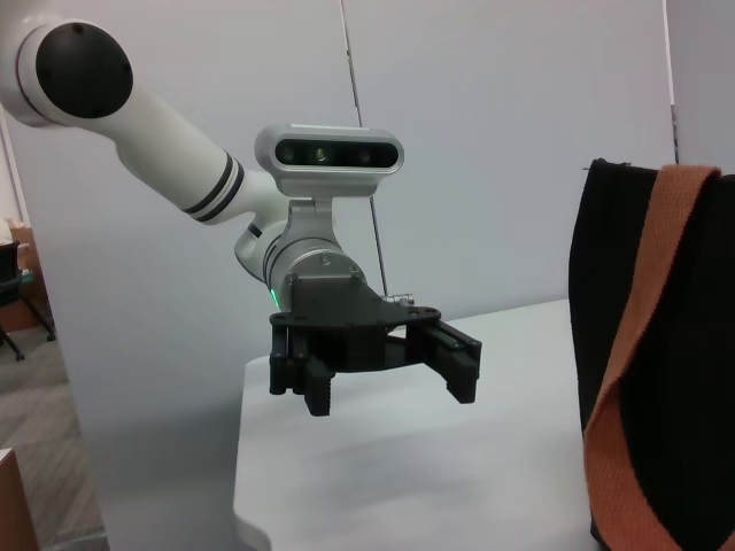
When you look at this photo, can you tell me which of the two, the spot at (198, 74) or the spot at (651, 250), is positioned farther away from the camera that took it? spot at (198, 74)
Given 40 in, is the spot at (217, 102) nearer the camera than that? yes
Quick one: depth of the spot at (124, 263)? (in inches) Just the number. 31.5
How much farther than the spot at (612, 437) is the spot at (541, 263) from the camera? (in inches) Just the number. 23.3
distance from camera to the spot at (436, 196)? (in inches) Just the number. 34.4
Length of the straight line joining the spot at (198, 74) and the spot at (612, 437)? (in inches) Just the number. 25.1
Checking: how far is the spot at (217, 102) from the spot at (124, 263)? (in inches) Just the number. 8.4
